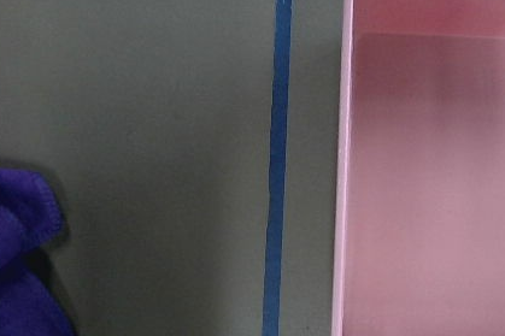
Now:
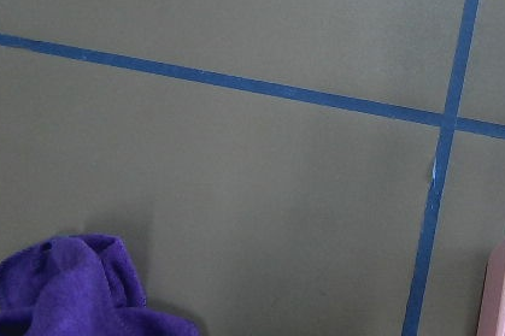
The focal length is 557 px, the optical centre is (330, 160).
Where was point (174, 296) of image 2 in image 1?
[11, 151]
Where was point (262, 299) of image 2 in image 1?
[111, 135]
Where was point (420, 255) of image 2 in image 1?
[277, 57]
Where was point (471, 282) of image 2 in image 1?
[336, 76]
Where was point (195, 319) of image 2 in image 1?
[42, 170]
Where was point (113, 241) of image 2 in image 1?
out of view
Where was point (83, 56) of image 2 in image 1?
out of view
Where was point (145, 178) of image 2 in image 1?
out of view
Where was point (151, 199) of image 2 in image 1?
out of view
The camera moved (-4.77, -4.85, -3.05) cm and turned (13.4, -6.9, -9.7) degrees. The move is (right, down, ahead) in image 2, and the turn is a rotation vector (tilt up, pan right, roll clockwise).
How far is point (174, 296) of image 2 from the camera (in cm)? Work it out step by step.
Match in image 1: (11, 151)
Lens distortion: small
Corrected for the turn = (11, 151) rotated by (-13.4, 6.9, 9.7) degrees = (86, 233)
Disparity in x = 86 − 174 = -88 px
Pixels from centre = 86 − 330 = -244 px
Depth = (focal length × move right − pixels from centre × move ahead) / disparity = (557 × (-4.77) − (-244) × (-3.05)) / (-88) = (-2656.89 − 744.2) / (-88) = -3401.09 / (-88) = 38.6 cm
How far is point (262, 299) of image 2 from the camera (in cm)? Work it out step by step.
Match in image 1: (111, 135)
Lens distortion: small
Corrected for the turn = (111, 135) rotated by (-13.4, 6.9, 9.7) degrees = (180, 234)
Disparity in x = 180 − 262 = -82 px
Pixels from centre = 180 − 330 = -150 px
Depth = (focal length × move right − pixels from centre × move ahead) / disparity = (557 × (-4.77) − (-150) × (-3.05)) / (-82) = (-2656.89 − 457.5) / (-82) = -3114.39 / (-82) = 38.0 cm
